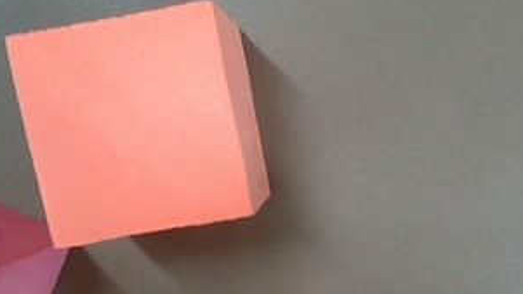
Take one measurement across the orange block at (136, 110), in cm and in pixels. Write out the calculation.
Physical span ≈ 6.1 cm
Edge pixels: (119, 16), (159, 230)
Span in pixels = √((159 - 119)² + (230 - 16)²) = 218 px
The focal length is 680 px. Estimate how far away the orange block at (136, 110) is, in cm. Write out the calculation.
Depth = focal length × physical span / span in pixels = 680 × 6.1 / 218 = 19.0 cm
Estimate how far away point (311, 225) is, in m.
0.253
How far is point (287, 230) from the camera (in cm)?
25.3
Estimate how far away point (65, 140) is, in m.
0.191
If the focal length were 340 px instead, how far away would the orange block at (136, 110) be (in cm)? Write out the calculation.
Depth = focal length × physical span / span in pixels = 340 × 6.1 / 218 = 9.5 cm
